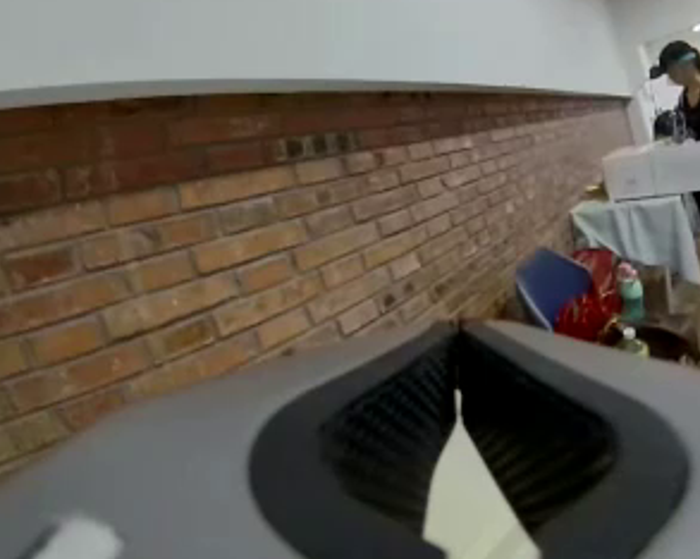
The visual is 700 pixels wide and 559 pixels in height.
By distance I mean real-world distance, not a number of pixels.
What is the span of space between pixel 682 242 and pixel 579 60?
1.31 meters

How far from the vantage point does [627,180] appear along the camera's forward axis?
4.709 ft

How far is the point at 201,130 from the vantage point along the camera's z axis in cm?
63.4

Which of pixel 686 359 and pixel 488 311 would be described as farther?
pixel 488 311

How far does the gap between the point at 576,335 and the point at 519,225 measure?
532mm

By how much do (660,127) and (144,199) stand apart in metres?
3.96

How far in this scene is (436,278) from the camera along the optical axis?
3.432ft

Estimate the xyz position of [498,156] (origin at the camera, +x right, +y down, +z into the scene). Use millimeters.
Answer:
(573, -461, 1255)

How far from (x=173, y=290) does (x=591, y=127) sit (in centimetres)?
279.0

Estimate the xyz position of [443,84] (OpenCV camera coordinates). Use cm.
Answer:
(23.8, -51.7, 83.9)

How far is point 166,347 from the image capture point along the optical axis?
642 mm

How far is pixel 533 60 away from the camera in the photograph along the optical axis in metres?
1.19

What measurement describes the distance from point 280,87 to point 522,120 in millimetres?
1259

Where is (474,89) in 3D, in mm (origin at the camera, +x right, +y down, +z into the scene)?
(388, -599, 984)

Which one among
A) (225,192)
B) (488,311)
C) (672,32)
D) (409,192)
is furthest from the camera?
(672,32)

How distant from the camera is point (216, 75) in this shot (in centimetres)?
49.1

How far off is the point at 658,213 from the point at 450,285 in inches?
48.34

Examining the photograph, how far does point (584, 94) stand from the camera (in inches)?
66.99

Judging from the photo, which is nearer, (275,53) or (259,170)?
(275,53)

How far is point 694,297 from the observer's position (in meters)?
1.58

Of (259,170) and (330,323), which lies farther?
(330,323)

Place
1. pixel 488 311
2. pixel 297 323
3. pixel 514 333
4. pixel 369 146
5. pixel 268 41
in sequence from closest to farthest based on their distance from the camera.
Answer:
1. pixel 514 333
2. pixel 268 41
3. pixel 297 323
4. pixel 369 146
5. pixel 488 311

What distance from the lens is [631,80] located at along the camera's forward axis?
3004mm
